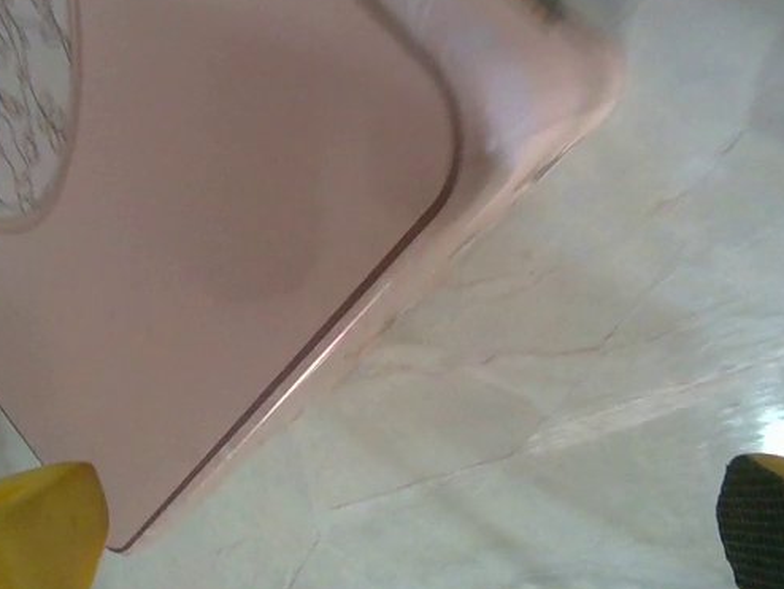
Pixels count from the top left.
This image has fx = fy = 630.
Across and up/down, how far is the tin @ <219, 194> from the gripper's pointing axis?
3.4 cm to the left; 3.4 cm up

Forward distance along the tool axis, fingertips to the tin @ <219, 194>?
~3.6 cm

